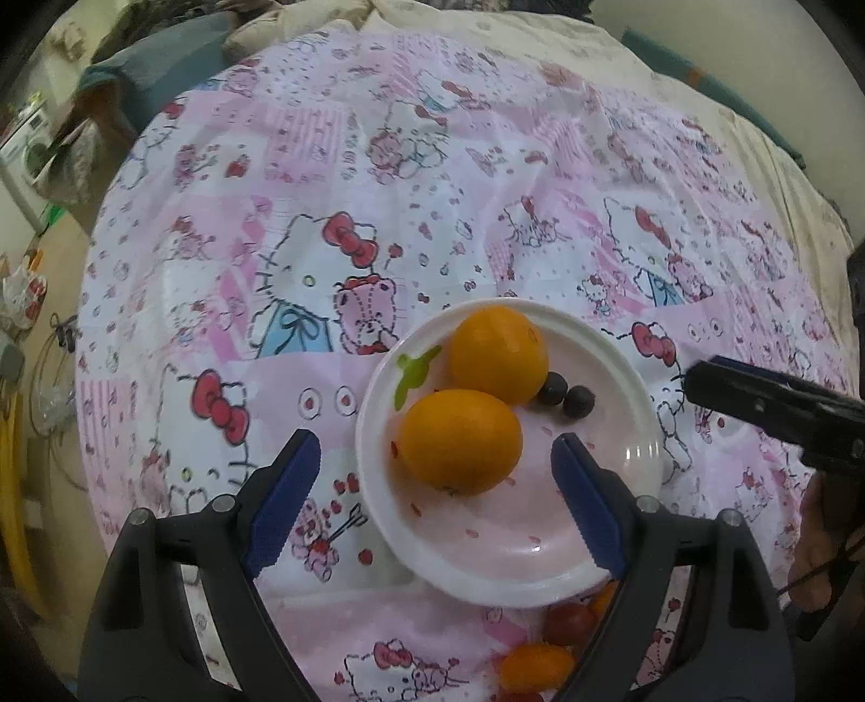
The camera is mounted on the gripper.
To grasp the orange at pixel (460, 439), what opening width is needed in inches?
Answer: around 2.4 inches
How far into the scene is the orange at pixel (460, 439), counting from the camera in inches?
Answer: around 5.9 inches
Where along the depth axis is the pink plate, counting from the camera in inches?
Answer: around 6.7 inches
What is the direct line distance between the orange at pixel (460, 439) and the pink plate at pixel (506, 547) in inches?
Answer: around 3.4 inches
